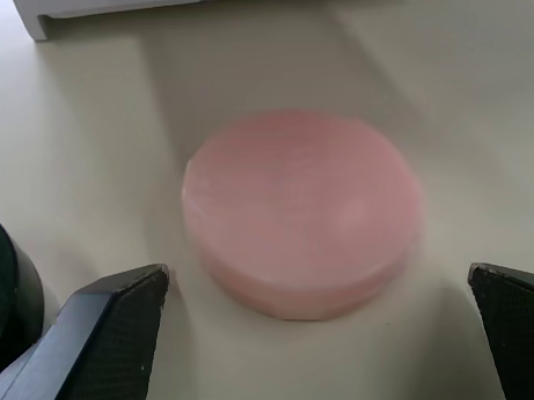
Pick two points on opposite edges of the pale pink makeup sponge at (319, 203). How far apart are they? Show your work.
Physical size ≈ 5.5 cm
Edge pixels: (202, 262), (405, 160)
Apparent size = √((405 - 202)² + (262 - 160)²) = 227 px
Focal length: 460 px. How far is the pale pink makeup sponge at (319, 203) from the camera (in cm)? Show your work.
Depth = focal length · physical size / apparent size = 460 · 5.5 / 227 = 11.1 cm
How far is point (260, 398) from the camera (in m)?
0.091
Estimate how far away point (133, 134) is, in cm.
13.2
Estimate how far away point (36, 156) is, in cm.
12.6
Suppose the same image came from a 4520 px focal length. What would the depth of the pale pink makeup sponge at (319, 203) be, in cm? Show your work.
Depth = focal length · physical size / apparent size = 4520 · 5.5 / 227 = 109.5 cm
